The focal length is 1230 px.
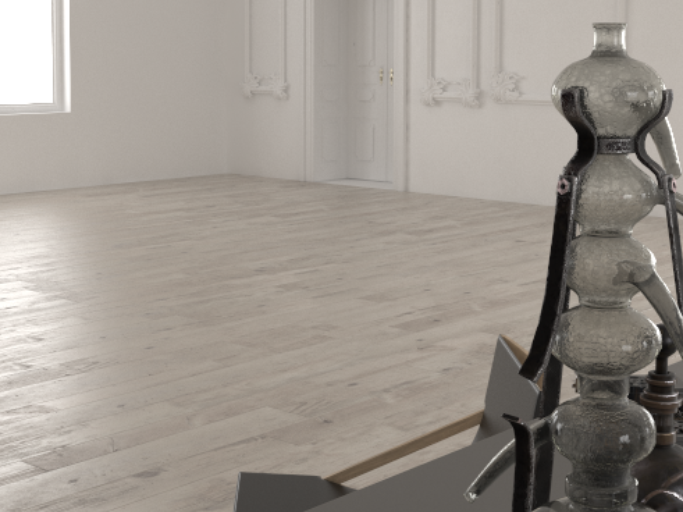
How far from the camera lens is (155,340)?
654 centimetres

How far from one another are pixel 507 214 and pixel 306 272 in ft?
11.2

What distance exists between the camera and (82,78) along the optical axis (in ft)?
44.3

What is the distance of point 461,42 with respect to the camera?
1250cm

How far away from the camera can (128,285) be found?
8.01 meters

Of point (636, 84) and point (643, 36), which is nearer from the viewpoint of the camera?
point (636, 84)

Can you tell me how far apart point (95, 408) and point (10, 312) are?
211cm

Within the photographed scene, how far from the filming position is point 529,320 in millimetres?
6949

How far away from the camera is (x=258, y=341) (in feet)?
21.3

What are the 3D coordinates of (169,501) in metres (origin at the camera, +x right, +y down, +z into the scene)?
(-0.57, 0.81, 4.26)

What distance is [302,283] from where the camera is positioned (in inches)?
318

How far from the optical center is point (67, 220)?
1102 cm

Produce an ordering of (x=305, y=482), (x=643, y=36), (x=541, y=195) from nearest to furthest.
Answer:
(x=305, y=482) → (x=643, y=36) → (x=541, y=195)

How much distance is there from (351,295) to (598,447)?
21.5 feet

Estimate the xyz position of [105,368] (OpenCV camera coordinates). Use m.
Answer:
(-1.12, 0.52, 5.99)

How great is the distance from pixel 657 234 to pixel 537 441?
365 inches

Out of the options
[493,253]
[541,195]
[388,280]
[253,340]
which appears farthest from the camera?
[541,195]

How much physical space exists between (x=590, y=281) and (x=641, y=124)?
15 centimetres

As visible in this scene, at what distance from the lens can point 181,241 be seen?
983 centimetres

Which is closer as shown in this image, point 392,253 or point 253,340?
point 253,340

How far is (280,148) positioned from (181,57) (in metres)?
1.58

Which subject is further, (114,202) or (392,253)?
(114,202)

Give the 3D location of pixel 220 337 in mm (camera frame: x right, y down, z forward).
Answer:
(-633, 421, 6597)
